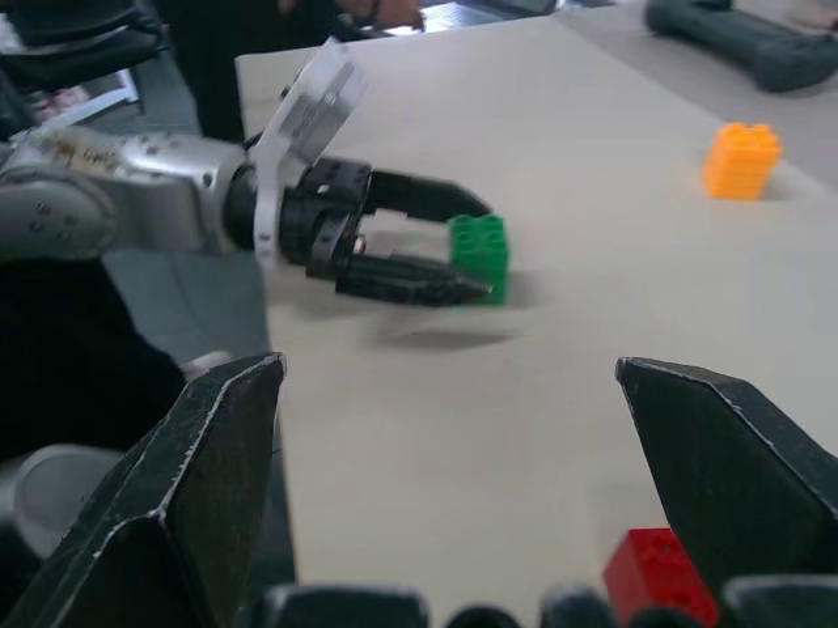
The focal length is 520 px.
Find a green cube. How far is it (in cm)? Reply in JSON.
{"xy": [478, 255], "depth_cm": 26.6}
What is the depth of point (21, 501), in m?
0.322
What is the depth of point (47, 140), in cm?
26.6
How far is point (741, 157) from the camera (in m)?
0.335
